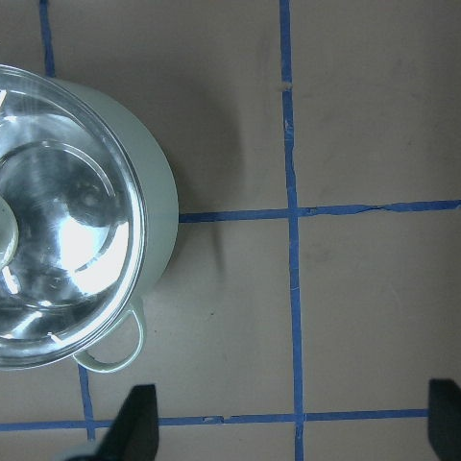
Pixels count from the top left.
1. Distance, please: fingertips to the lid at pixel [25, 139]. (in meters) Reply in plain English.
Straight-line range from the fingertips to the lid at pixel [25, 139]: 0.334 m.
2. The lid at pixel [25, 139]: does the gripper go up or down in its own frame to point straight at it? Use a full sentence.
For pointing at the lid at pixel [25, 139], the required vertical shift in the gripper frame is up.
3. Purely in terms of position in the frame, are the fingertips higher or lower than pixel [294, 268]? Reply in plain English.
In the frame, the fingertips appear lower than pixel [294, 268].
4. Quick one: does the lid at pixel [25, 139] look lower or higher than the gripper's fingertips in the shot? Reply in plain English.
In the shot, the lid at pixel [25, 139] appears higher than the gripper's fingertips.
